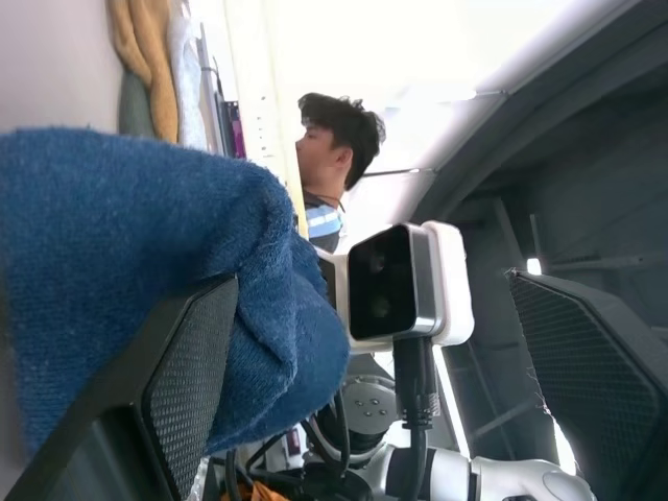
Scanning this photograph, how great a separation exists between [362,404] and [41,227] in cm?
24.2

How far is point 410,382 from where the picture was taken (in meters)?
0.160

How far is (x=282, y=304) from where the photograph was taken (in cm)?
10.5

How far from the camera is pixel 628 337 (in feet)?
0.213

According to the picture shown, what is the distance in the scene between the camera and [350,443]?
0.919 ft

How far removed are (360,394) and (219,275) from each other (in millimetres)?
215

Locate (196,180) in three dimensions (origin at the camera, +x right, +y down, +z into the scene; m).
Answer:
(-0.034, -0.017, 0.097)

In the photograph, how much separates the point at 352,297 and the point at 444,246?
1.88 inches

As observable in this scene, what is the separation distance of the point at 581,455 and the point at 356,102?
39.18 inches

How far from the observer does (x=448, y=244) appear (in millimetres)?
170

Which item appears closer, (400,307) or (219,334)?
(219,334)

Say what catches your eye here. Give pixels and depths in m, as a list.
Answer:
- sock (137, 230): 0.091 m
- person (334, 147): 0.979 m

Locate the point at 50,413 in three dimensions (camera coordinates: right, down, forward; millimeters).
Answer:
(-59, 34, 81)

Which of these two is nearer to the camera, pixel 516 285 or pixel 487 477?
pixel 516 285

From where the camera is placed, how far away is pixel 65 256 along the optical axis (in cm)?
8.2

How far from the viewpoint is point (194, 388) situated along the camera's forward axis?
0.244 feet

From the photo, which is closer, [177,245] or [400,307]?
[177,245]

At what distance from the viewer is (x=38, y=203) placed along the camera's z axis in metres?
0.078
